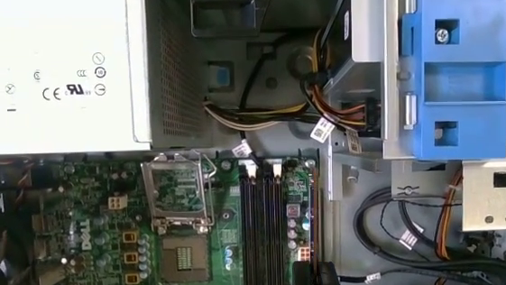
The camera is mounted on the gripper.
The empty processor socket near (185, 252) has a width of 39 mm.
A straight line from the empty processor socket near (185, 252) to the ram near (311, 221) would be 113 mm long.
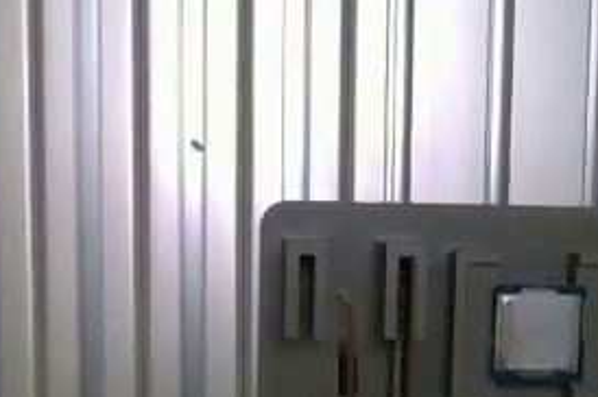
The small square chip near (537, 334) has a width of 33 mm.
